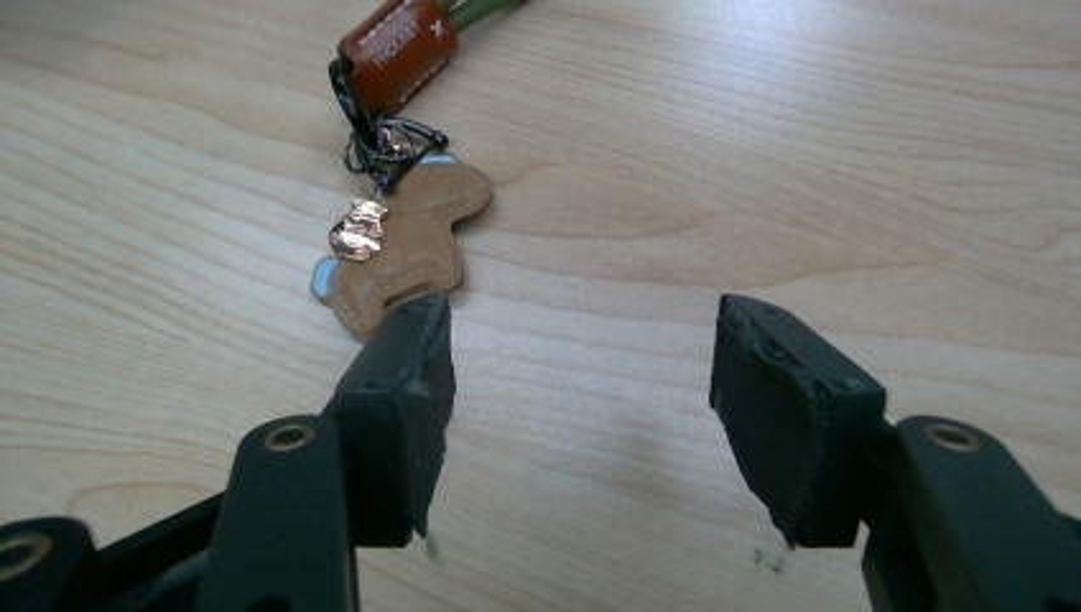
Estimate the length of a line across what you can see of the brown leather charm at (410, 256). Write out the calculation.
Physical span ≈ 5.6 cm
Edges: (353, 330), (477, 171)
Span in the image = √((477 - 353)² + (330 - 171)²) = 202 px
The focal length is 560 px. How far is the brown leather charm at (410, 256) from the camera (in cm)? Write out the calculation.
Distance from the camera = focal length · physical span / span in the image = 560 · 5.6 / 202 = 15.5 cm
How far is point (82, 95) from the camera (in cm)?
17.8
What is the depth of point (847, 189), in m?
0.165
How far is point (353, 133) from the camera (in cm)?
16.2
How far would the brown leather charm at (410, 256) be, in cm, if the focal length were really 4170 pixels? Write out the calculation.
Distance from the camera = focal length · physical span / span in the image = 4170 · 5.6 / 202 = 115.6 cm
